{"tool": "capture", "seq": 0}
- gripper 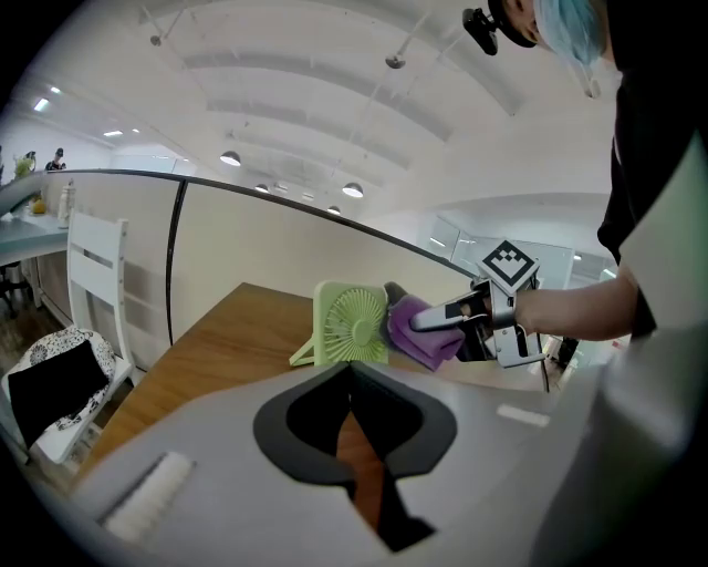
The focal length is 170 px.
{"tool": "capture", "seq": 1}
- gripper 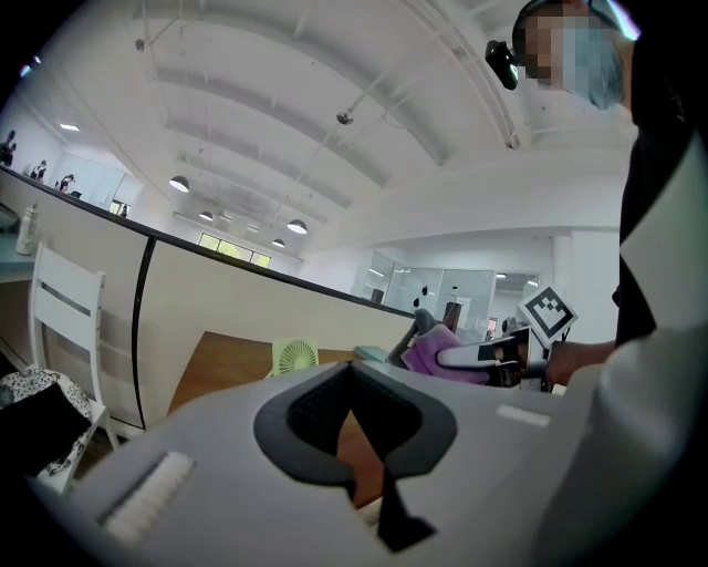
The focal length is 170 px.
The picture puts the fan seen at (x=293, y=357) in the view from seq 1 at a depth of 341 mm.
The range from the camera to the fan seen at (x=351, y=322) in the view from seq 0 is 209 mm.
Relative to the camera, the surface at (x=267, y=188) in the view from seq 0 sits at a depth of 4863 mm.
